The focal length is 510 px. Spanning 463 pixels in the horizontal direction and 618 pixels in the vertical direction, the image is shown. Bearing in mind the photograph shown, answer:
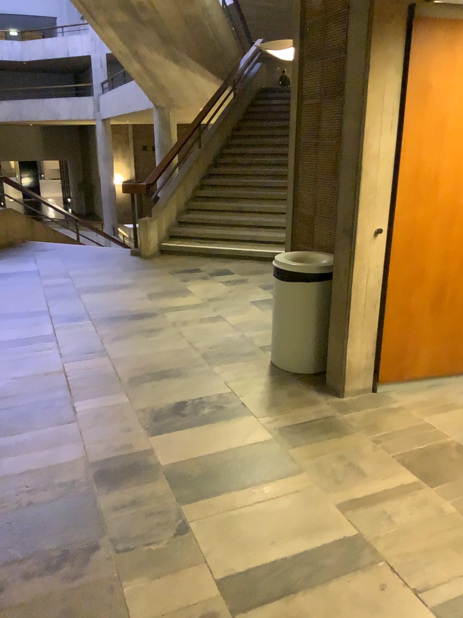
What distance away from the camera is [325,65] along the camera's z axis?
3.39 metres

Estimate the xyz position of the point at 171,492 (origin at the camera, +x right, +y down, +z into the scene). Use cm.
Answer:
(-26, 82, 220)

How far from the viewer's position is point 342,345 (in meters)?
2.94

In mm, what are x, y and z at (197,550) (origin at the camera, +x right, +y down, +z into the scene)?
(-121, 914, 1885)

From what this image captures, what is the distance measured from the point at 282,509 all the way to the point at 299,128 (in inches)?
102

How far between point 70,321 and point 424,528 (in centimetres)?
318

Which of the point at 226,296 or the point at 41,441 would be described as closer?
the point at 41,441

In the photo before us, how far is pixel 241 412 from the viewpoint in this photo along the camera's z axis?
9.41 feet

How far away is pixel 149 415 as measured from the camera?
9.28ft

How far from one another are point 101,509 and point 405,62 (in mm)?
2540

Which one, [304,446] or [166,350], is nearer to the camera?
[304,446]

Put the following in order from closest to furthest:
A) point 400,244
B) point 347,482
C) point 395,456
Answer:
point 347,482
point 395,456
point 400,244

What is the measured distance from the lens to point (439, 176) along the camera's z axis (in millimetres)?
2750

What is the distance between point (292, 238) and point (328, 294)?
863mm

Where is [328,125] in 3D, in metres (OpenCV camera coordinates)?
(0.66, -1.20, 3.48)

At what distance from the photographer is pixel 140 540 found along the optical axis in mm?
1926

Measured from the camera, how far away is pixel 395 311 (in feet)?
9.80

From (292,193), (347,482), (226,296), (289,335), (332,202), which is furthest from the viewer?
(226,296)

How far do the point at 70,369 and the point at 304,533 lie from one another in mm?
2009

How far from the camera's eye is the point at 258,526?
2.01 m

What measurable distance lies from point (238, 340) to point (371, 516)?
1996 millimetres

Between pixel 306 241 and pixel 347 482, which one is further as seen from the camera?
pixel 306 241

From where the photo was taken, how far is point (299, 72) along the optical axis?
3537 mm
